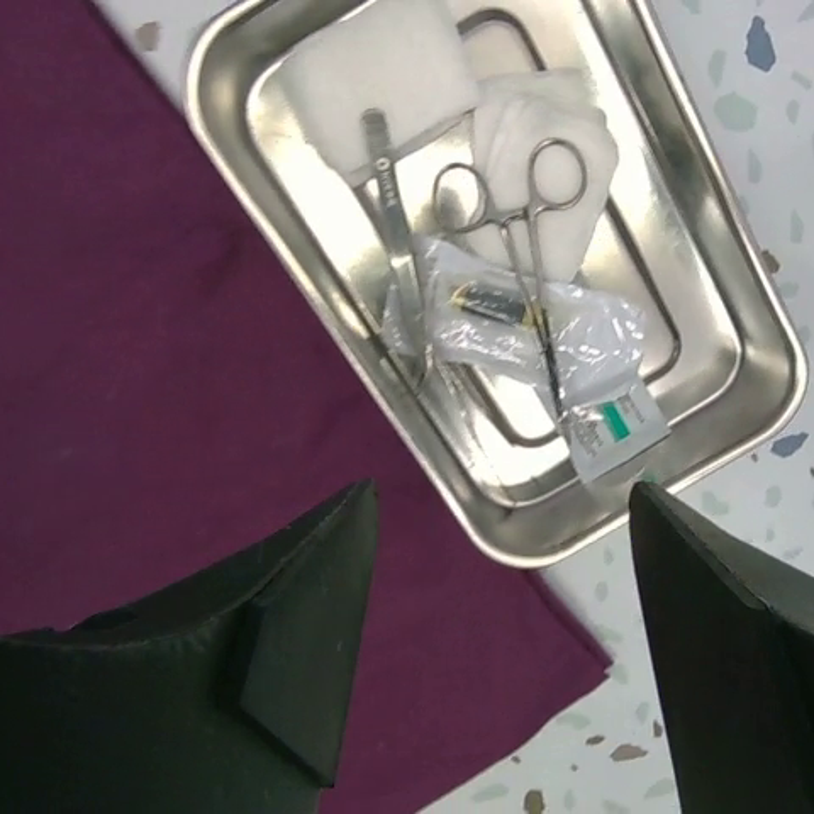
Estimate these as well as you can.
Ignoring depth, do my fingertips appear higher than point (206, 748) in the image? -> yes
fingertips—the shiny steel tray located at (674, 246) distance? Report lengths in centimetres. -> 19.4
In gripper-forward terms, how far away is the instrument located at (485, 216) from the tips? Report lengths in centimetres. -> 15.9
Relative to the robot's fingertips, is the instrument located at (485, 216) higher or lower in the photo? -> higher
